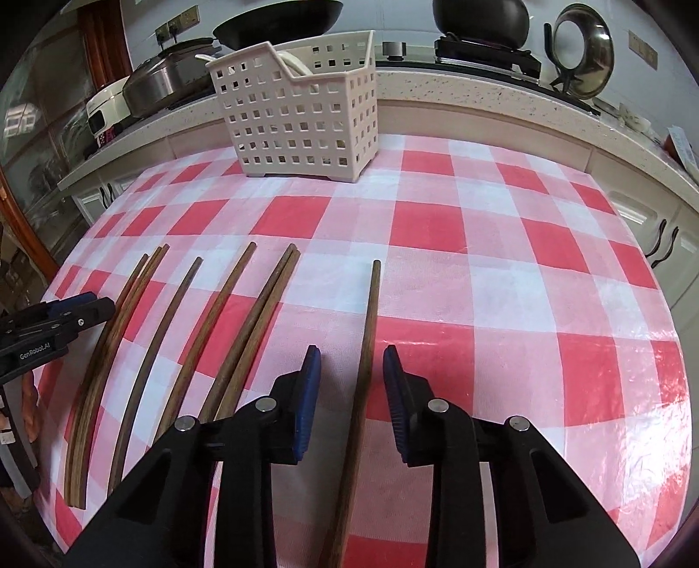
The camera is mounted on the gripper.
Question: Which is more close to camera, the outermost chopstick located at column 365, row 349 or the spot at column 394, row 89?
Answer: The outermost chopstick located at column 365, row 349

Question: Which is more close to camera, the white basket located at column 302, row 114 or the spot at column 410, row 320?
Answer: The spot at column 410, row 320

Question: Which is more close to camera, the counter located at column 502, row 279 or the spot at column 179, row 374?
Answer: The spot at column 179, row 374

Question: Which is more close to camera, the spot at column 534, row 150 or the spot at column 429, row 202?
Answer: The spot at column 429, row 202

